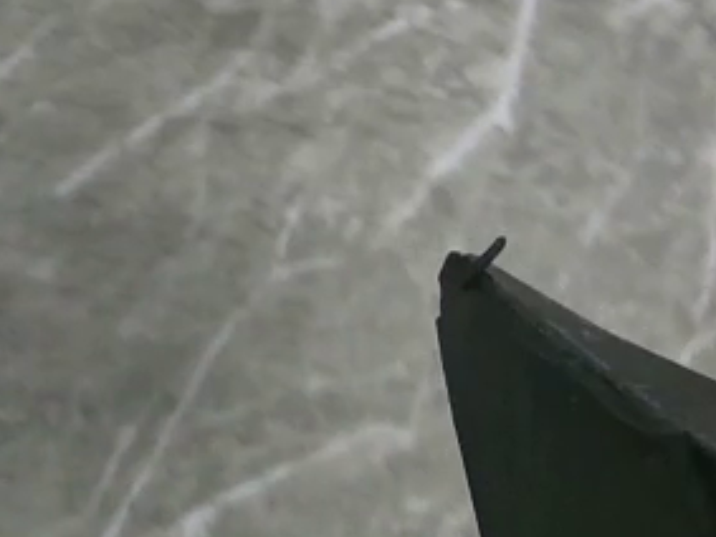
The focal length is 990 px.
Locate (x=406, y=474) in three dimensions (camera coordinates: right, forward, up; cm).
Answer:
(1.7, 40.0, -7.8)

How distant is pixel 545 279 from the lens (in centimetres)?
41.7

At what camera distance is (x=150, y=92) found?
32.5 cm

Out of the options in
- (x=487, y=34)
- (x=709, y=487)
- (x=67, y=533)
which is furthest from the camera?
(x=487, y=34)

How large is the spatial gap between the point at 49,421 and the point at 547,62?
9.20 inches

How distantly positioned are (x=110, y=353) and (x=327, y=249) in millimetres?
88

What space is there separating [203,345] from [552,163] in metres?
0.16

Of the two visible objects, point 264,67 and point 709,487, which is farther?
point 264,67

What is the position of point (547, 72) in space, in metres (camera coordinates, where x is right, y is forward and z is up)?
(0.074, 0.402, 0.078)

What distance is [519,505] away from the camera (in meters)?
0.12

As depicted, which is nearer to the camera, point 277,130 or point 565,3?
point 277,130

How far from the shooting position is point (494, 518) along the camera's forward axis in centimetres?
13.2

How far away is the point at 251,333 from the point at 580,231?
0.484 ft

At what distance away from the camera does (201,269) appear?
1.130 ft

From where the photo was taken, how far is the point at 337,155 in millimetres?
363

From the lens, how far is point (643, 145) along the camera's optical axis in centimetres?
43.1

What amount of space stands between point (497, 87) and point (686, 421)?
0.31m

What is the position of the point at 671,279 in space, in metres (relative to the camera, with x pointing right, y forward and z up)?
(0.131, 0.450, -0.003)

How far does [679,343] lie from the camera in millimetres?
458

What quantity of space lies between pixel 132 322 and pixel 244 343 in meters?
0.04

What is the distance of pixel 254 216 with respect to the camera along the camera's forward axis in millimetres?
351

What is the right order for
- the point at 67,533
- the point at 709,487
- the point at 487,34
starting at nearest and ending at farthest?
the point at 709,487 < the point at 67,533 < the point at 487,34
